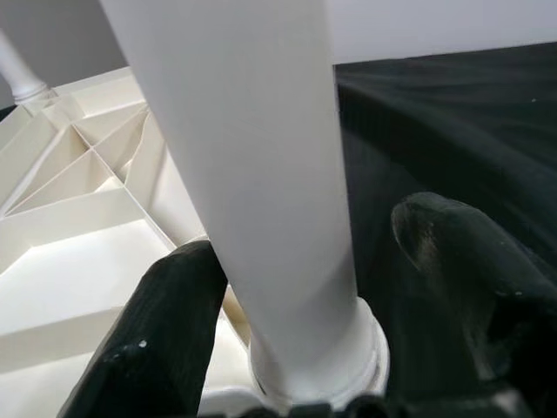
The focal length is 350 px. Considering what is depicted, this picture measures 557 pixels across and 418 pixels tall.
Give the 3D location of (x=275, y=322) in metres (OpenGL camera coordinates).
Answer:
(-0.001, -0.030, -0.090)

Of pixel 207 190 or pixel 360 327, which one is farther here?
pixel 360 327

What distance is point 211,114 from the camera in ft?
0.206

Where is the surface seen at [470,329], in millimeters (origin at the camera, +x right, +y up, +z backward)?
(37, -24, -68)

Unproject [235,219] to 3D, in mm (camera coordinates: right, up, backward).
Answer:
(-9, -3, -76)

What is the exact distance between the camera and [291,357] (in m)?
0.096

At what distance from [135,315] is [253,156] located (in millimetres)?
36

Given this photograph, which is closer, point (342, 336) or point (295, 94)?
point (295, 94)

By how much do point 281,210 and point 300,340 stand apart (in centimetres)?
4.0

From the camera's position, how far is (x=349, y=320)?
97mm

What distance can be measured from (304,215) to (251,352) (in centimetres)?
5.8

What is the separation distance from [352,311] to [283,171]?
0.051 metres

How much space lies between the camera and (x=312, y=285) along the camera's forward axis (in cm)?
8.4

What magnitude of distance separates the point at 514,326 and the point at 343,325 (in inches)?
1.73

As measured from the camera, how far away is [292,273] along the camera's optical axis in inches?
3.20

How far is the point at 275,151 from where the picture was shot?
0.065 metres

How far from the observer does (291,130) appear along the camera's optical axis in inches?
2.52

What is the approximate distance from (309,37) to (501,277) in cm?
5.3

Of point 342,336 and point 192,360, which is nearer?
point 192,360

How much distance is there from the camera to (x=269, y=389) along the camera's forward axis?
10.3 centimetres

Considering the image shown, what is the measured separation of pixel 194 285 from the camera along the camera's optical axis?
74mm
